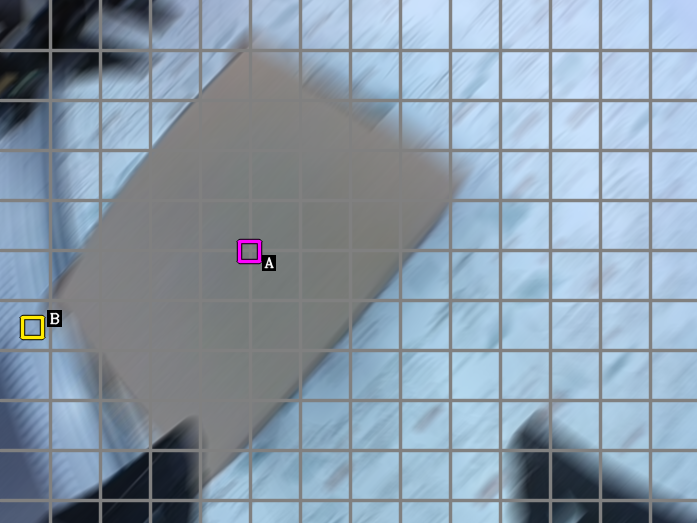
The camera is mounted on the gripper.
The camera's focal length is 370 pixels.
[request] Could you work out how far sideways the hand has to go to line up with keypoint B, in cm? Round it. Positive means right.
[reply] -34
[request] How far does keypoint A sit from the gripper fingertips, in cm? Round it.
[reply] 14
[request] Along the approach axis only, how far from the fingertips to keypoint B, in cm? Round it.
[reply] 18
